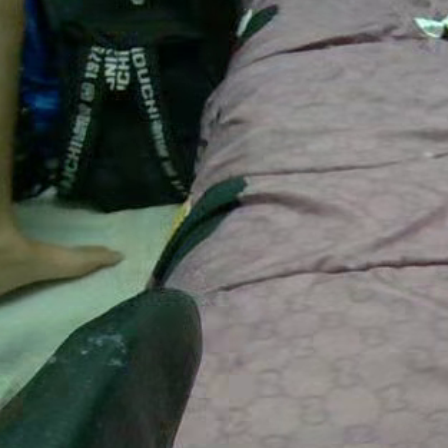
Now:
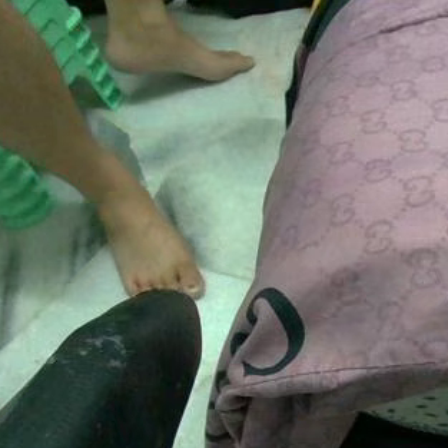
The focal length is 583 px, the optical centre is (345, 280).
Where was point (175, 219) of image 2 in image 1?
hidden
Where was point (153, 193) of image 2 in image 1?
out of view
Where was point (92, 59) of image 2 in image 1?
out of view
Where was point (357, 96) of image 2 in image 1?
hidden
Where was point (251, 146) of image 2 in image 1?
hidden
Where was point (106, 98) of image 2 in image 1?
out of view
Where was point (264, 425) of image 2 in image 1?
out of view
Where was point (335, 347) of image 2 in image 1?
out of view
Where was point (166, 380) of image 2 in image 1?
on the gripper
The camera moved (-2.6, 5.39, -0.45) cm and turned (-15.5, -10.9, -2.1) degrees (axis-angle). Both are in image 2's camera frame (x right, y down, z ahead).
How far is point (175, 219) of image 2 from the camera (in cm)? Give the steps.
Same point in image 1: hidden, so can't triangulate
Depth ≈ 83.6 cm
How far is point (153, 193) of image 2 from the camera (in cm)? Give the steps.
Same point in image 1: out of view, so can't triangulate
Depth ≈ 87.0 cm
